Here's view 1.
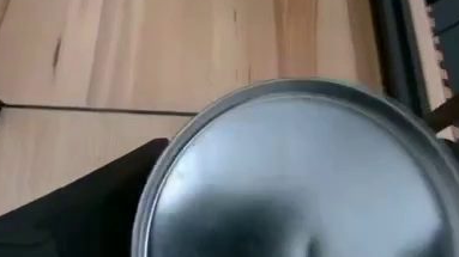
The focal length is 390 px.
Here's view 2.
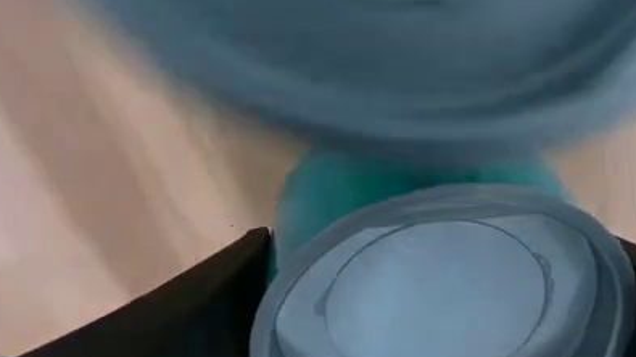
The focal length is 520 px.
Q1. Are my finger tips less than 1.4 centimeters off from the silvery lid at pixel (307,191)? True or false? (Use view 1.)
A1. False

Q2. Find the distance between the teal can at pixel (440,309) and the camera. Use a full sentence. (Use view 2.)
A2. The distance from the camera to the teal can at pixel (440,309) is 9.1 centimeters.

